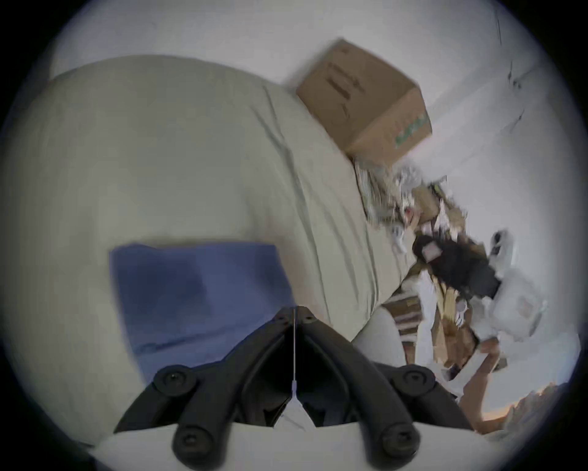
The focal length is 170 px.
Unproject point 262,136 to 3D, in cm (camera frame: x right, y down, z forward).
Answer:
(-8.0, -25.6, 39.7)

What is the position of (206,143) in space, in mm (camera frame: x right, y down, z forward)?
(-170, -179, 278)

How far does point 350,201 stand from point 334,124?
0.489 meters

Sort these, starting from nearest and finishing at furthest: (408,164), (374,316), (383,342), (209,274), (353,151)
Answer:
1. (209,274)
2. (383,342)
3. (374,316)
4. (353,151)
5. (408,164)

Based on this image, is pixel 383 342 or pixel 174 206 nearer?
pixel 174 206

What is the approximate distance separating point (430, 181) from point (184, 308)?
281.4 centimetres

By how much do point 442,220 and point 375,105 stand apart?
182.4cm

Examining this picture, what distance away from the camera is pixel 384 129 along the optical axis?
0.639 m

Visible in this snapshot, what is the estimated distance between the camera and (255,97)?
500 mm

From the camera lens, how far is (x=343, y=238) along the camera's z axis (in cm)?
40.5

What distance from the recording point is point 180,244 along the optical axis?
189 mm

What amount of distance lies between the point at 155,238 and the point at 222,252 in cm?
9.0

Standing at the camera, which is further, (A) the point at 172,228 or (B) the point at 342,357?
(A) the point at 172,228

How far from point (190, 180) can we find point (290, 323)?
0.252 meters

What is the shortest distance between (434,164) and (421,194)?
781 millimetres

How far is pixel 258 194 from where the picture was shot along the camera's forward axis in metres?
0.305

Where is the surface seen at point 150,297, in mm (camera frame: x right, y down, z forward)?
(-149, 64, 133)

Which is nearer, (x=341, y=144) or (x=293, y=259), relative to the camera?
(x=293, y=259)

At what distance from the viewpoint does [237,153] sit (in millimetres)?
318

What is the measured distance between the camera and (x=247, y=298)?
20.1cm

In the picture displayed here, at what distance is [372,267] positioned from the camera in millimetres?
438

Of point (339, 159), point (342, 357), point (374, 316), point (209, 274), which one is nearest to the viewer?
point (342, 357)

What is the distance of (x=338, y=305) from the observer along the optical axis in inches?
11.99
